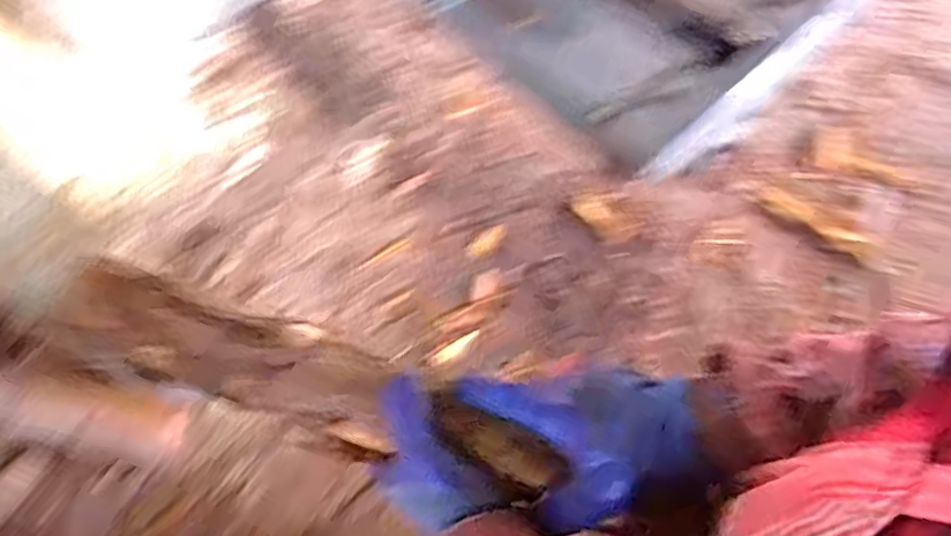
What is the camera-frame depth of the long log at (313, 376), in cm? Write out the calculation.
Edge pixels: (66, 293), (566, 476)
Physical size across the line of sight ≈ 39.8 cm
Apparent size = √((566 - 66)² + (476 - 293)²) = 532 px
Focal length ≈ 650 px
Depth = focal length · physical size / apparent size = 650 · 39.8 / 532 = 48.6 cm
